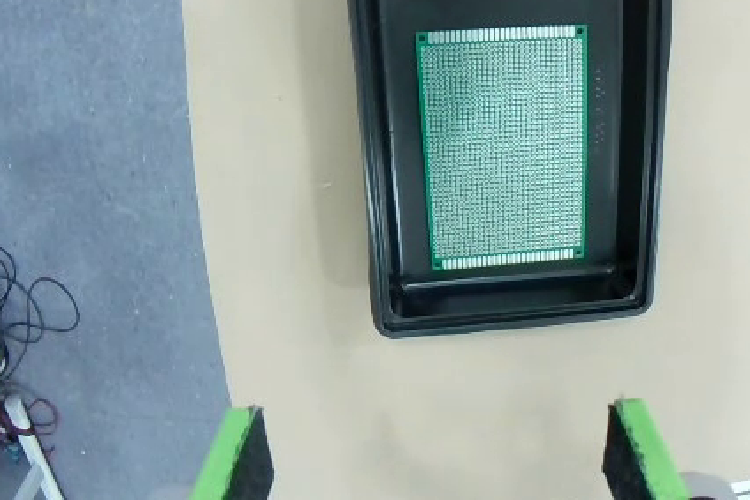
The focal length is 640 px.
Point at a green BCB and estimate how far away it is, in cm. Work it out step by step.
Location: (508, 149)
Edges: (500, 27), (515, 263)
Size in the image = √((515 - 500)² + (263 - 27)²) = 236 px
True size ≈ 11.8 cm
Depth = focal length × true size / size in the image = 640 × 11.8 / 236 = 32.0 cm
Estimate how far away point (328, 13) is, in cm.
27.5
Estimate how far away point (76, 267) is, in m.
1.25
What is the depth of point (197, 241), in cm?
123.8
